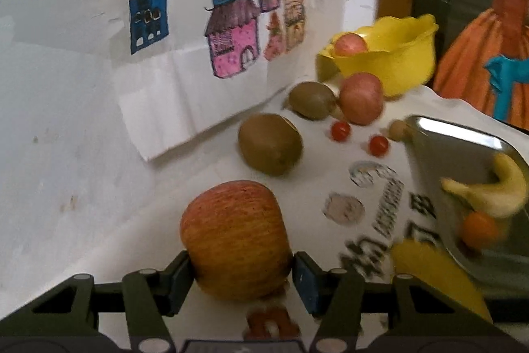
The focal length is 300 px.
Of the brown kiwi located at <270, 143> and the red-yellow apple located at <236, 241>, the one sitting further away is the brown kiwi.
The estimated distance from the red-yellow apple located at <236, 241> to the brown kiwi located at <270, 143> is 0.135 meters.
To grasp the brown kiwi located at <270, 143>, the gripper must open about 0.060 meters.
